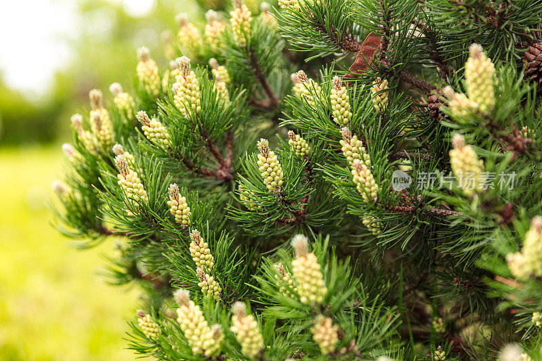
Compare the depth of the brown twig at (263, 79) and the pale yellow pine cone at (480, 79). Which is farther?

That would be the brown twig.

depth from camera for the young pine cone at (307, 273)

Roughly 323 millimeters from the viewpoint.

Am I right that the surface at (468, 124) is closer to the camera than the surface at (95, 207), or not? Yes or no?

yes

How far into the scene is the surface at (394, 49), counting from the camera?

It's roughly 407 millimeters from the lens.

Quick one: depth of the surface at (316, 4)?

406 millimeters.

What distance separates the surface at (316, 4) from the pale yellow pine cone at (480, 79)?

Somewhere around 137 millimeters.

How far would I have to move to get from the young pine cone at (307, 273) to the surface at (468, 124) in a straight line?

approx 121 millimeters

